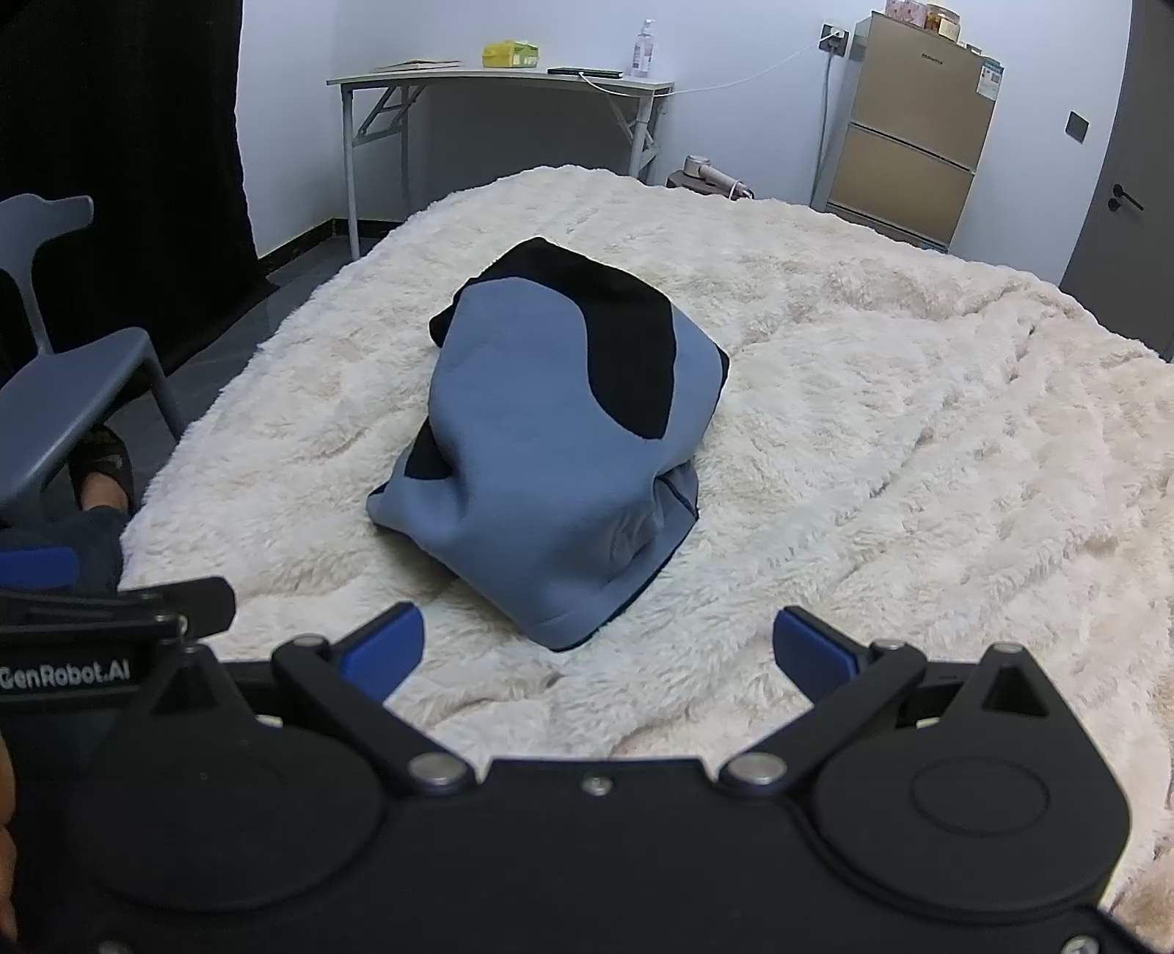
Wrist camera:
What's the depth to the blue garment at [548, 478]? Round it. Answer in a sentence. Along the camera's viewing axis, the blue garment at [548, 478] is 30 cm out.
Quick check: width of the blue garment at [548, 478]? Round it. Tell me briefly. Edge to edge, the blue garment at [548, 478] spans 22 cm.
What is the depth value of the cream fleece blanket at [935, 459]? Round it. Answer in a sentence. The camera sees the cream fleece blanket at a depth of 44 cm.
